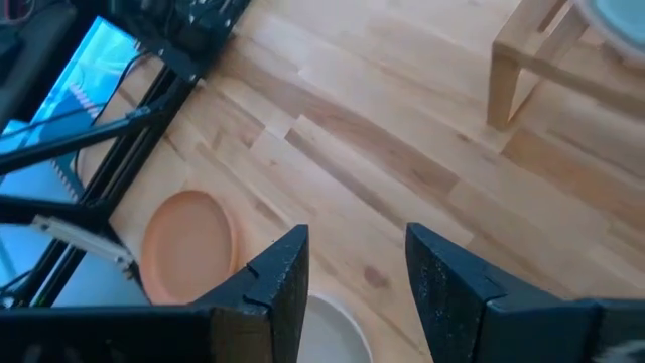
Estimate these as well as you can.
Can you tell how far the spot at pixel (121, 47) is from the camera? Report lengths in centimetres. 67.8
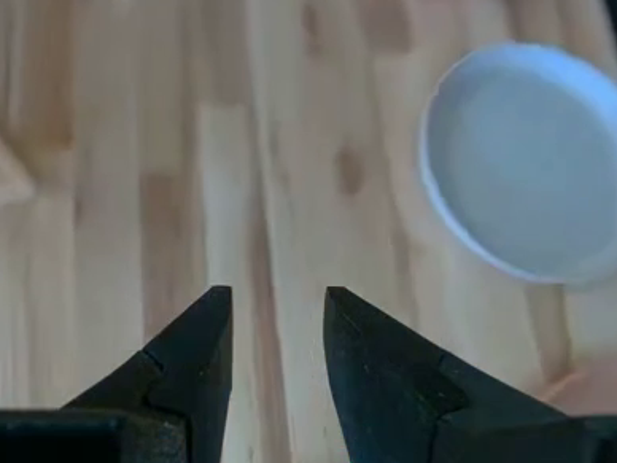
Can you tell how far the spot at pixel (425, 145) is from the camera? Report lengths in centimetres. 38.5
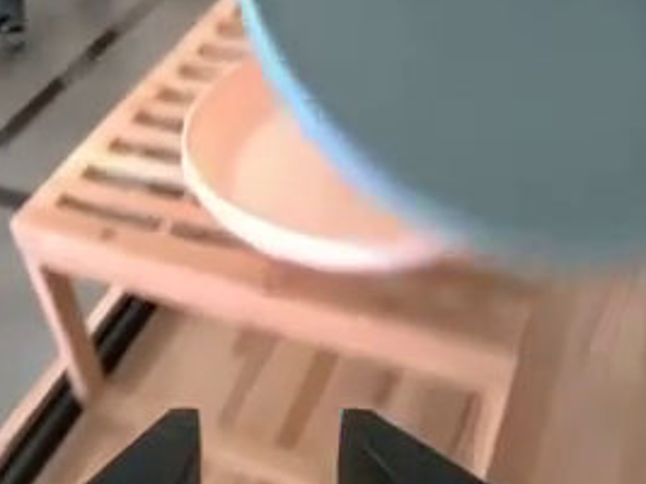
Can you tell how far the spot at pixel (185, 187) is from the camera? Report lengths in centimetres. 40.5
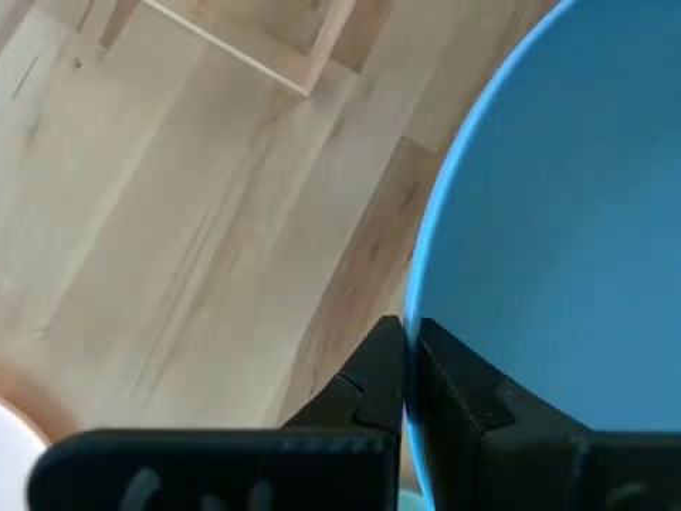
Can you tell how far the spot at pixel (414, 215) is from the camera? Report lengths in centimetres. 31.9
